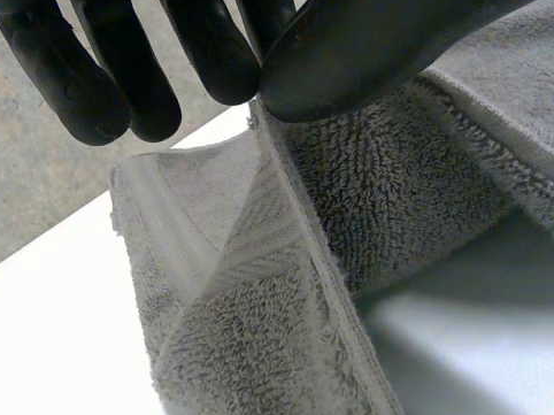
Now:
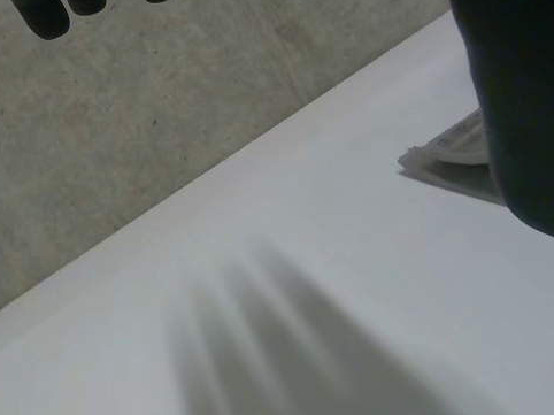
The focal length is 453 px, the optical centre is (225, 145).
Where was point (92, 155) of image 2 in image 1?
[24, 152]
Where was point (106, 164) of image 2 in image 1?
[39, 161]
